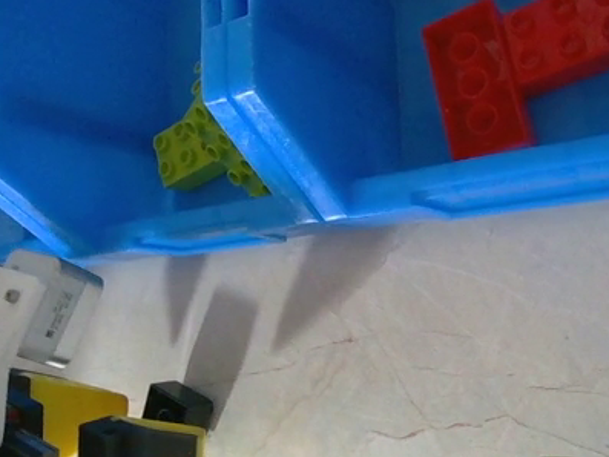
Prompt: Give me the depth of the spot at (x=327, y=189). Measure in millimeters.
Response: ~228 millimeters

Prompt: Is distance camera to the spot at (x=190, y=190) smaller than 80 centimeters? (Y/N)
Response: Y

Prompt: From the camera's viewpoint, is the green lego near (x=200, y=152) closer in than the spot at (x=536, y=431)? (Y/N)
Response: N

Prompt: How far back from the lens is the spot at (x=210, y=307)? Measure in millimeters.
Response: ~349 millimeters

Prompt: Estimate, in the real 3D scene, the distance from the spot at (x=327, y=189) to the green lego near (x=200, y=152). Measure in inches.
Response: ~5.0 inches

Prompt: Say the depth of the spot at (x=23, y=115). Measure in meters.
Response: ~0.300 meters

